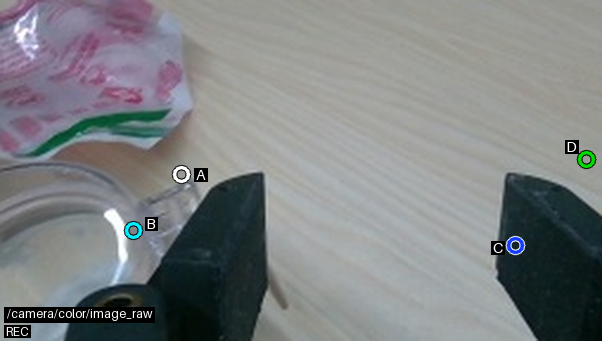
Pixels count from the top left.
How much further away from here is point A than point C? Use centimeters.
21.4
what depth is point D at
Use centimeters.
27.7
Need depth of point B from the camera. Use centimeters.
16.9
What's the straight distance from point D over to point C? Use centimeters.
22.2
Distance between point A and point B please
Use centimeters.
13.8
